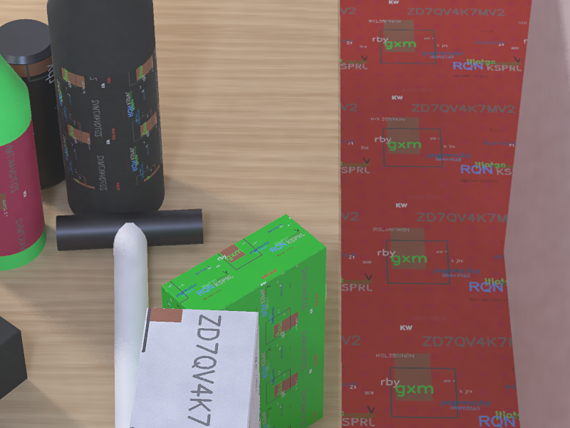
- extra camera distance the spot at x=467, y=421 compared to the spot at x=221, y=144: 65 centimetres
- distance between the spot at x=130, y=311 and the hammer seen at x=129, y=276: 4 centimetres
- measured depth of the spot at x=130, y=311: 134 centimetres
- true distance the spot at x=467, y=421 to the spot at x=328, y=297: 82 centimetres
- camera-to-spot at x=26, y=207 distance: 138 centimetres
